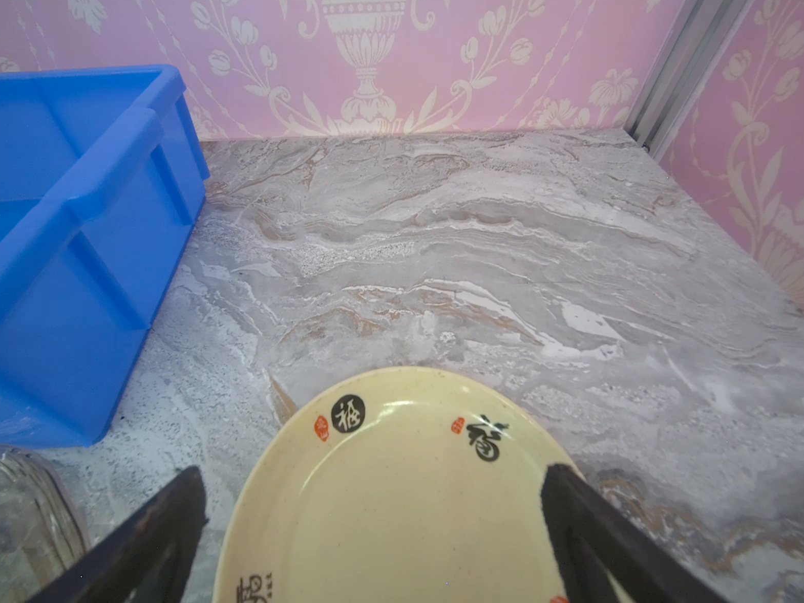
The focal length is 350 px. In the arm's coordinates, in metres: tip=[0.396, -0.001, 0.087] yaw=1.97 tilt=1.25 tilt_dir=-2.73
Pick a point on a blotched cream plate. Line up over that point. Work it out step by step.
Blotched cream plate: pixel (387, 505)
Going straight down, the gripper lands at: (376, 548)
Gap right in the picture ~ 0.006 m
Gap up in the picture ~ 0.016 m
Picture right, in the arm's axes = (cos(yaw), sin(yaw)) = (cos(1.97), sin(1.97)) = (-0.389, 0.921)
Picture up, in the arm's axes = (-sin(yaw), cos(yaw)) = (-0.921, -0.389)
Move = gap right * picture right + gap up * picture up = 0.006 * (-0.389, 0.921) + 0.016 * (-0.921, -0.389) = (-0.017, -0.001) m
Target = tip + move = (0.396, -0.001) + (-0.017, -0.001) = (0.379, -0.002) m
Length of the move = sqrt((-0.017)**2 + (-0.001)**2) = 0.017 m
Lined up already (within 0.02 m)? 0.017 < 0.02, so yes
